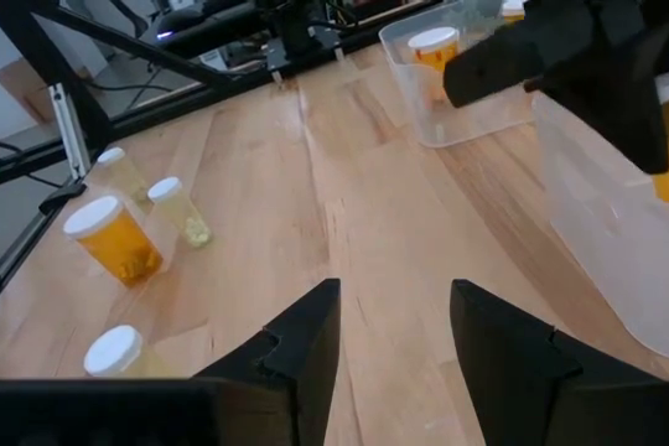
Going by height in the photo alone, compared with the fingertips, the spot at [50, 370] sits lower.
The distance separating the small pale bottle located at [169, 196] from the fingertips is 271 millimetres.
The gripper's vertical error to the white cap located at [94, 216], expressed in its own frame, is 47 millimetres down.
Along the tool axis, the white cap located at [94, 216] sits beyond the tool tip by 197 millimetres.
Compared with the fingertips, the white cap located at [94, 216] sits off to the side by 220 millimetres to the left.
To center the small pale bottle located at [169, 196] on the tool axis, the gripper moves 166 millimetres to the left and 35 millimetres down.
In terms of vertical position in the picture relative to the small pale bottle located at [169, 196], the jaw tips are further down.
